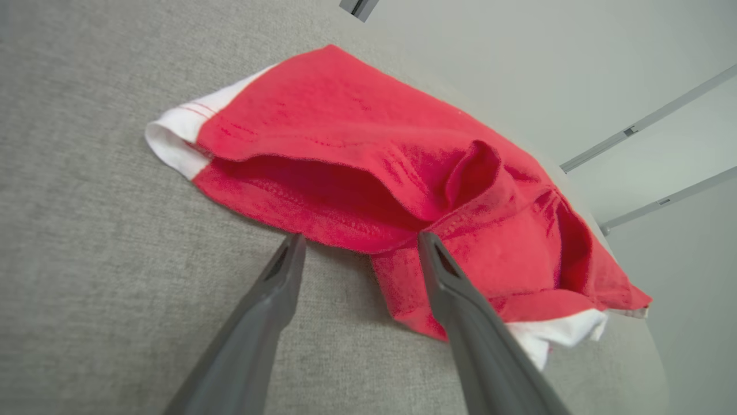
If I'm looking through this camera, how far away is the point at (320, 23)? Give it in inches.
9.3 inches.
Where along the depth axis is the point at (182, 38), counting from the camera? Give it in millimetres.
140 millimetres.
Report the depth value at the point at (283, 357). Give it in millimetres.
105 millimetres.
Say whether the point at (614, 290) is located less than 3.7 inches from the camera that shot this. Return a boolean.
False
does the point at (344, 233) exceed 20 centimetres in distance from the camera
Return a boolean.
False
